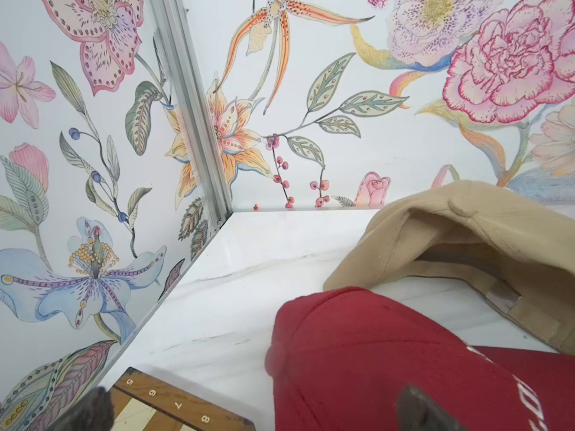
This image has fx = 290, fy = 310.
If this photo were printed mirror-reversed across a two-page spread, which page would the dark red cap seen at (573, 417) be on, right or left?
Left.
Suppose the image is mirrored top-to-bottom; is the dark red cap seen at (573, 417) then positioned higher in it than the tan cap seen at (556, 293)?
Yes.
